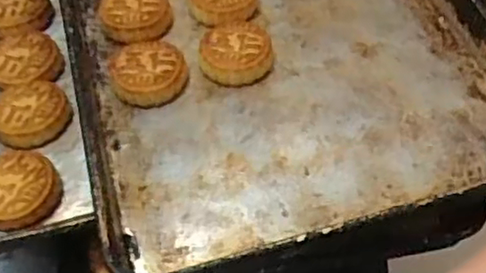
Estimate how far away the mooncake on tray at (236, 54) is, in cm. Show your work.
Opposite edges: (199, 54), (274, 54)
True span ≈ 7.8 cm
Apparent span = 274 - 199 = 75 px
Focal length ≈ 640 px
Depth = focal length * true span / apparent span = 640 * 7.8 / 75 = 66.6 cm
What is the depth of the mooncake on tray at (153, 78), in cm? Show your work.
Opposite edges: (108, 73), (188, 73)
True span ≈ 8.0 cm
Apparent span = 188 - 108 = 80 px
Depth = focal length * true span / apparent span = 640 * 8.0 / 80 = 64.0 cm
